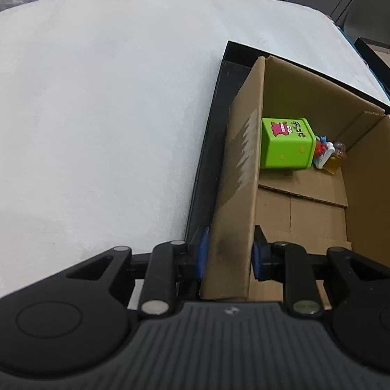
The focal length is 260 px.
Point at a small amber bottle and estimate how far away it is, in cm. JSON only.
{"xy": [335, 159], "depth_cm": 27.7}
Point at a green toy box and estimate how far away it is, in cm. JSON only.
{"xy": [286, 144], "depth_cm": 23.1}
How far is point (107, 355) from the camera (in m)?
0.040
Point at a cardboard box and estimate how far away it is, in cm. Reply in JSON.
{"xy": [383, 188], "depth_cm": 21.8}
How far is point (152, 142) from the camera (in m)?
0.253
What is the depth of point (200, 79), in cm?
31.5
